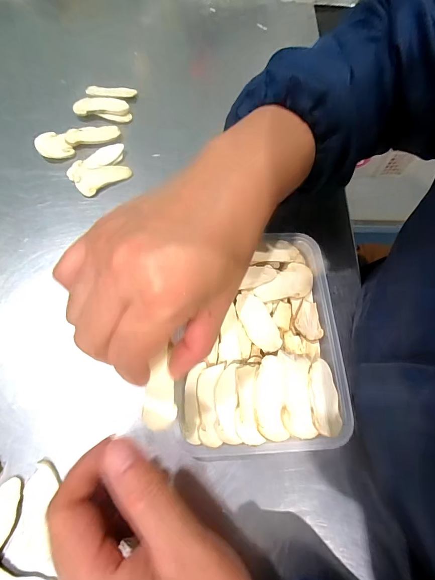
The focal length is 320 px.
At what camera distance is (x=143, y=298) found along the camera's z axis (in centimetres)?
14.9

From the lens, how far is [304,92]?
19.9cm

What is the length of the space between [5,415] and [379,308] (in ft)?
0.98

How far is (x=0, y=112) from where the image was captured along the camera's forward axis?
373 mm

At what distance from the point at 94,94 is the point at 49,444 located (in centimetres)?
37.3

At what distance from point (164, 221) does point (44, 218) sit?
0.22 meters

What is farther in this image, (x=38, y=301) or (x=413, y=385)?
(x=38, y=301)

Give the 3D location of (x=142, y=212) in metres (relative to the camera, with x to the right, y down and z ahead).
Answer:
(-0.039, -0.040, 0.168)

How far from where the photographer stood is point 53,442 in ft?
0.81

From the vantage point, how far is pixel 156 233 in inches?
6.18

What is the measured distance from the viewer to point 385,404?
0.675 ft

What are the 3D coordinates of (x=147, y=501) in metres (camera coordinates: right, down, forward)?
(-0.034, 0.102, 0.155)

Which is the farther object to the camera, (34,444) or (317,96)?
(34,444)

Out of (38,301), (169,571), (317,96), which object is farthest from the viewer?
(38,301)

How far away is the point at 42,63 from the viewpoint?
1.331 feet

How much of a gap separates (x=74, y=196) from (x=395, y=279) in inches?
12.12

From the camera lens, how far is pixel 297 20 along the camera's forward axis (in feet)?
1.55

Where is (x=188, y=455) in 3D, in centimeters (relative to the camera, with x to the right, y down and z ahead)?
(-2.2, 12.5, 24.4)

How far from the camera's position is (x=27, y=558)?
0.708 feet

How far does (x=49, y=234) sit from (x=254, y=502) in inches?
11.62

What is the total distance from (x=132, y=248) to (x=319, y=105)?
5.87 inches

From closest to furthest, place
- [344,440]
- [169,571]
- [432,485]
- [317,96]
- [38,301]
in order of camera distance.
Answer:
[169,571], [432,485], [317,96], [344,440], [38,301]

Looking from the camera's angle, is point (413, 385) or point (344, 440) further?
point (344, 440)
